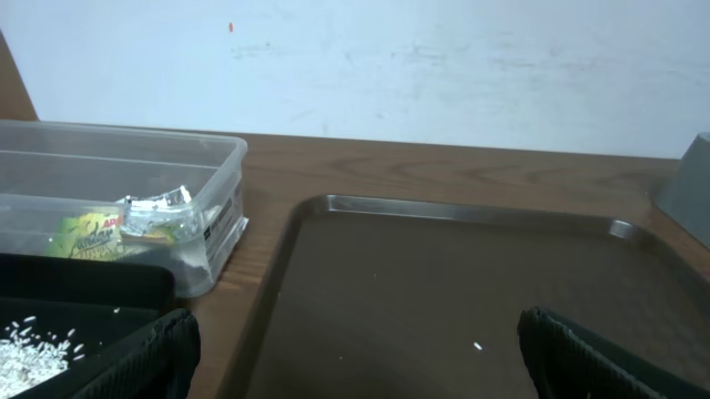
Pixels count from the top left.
the spot at pixel (x=359, y=52) distance from viewpoint: 0.55 metres
the spot at pixel (x=160, y=71) camera depth: 0.58 metres
the spot at pixel (x=105, y=155) or the spot at pixel (x=85, y=331) in front: The spot at pixel (x=85, y=331)
the spot at pixel (x=435, y=340) depth: 0.28 metres
